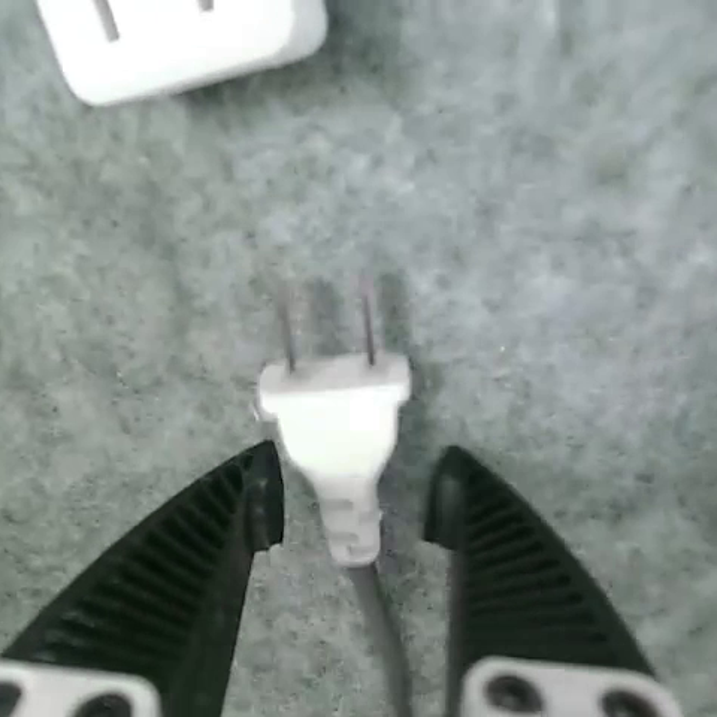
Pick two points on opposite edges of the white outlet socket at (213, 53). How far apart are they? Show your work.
Physical span ≈ 3.1 cm
Opposite edges: (56, 53), (312, 53)
Span in pixels = 312 − 56 = 256 px
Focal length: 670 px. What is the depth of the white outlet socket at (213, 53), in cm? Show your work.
Depth = focal length × physical span ÷ span in pixels = 670 × 3.1 ÷ 256 = 8.1 cm
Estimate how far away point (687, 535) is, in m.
0.12
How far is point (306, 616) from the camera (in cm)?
14.9
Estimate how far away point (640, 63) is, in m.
0.09
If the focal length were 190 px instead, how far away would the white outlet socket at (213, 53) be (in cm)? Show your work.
Depth = focal length × physical span ÷ span in pixels = 190 × 3.1 ÷ 256 = 2.3 cm
